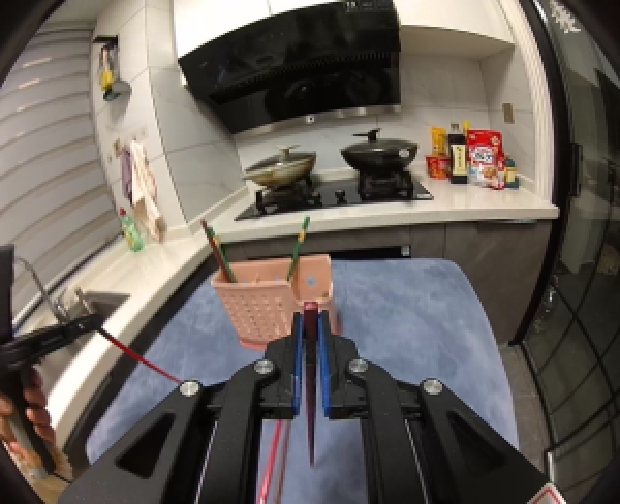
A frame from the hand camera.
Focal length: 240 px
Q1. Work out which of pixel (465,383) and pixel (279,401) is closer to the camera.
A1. pixel (279,401)

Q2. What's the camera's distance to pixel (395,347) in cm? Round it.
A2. around 36cm

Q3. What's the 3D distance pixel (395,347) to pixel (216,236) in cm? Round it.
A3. around 73cm

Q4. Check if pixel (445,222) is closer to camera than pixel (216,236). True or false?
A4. true

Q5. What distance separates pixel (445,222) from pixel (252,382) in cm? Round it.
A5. around 78cm

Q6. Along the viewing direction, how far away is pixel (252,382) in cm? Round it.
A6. around 7cm

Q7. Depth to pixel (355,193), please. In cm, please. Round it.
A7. around 91cm

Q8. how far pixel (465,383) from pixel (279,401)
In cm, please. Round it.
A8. around 34cm

